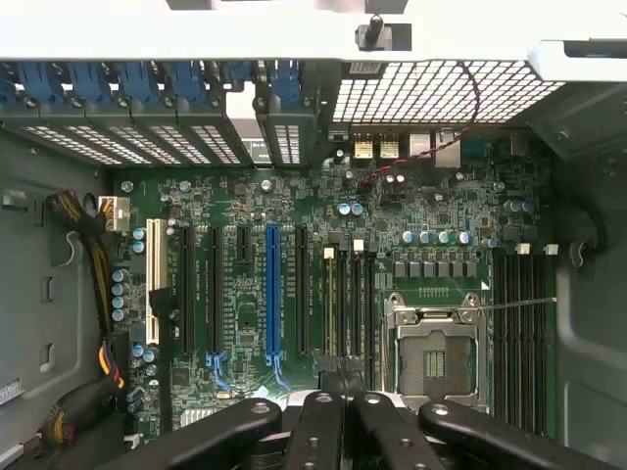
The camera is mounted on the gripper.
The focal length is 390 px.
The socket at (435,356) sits 0.279 m from the camera.
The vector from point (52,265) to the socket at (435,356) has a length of 0.257 m.
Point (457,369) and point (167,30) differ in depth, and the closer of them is point (167,30).
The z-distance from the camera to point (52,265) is 0.223 m.
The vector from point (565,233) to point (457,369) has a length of 0.126 m.
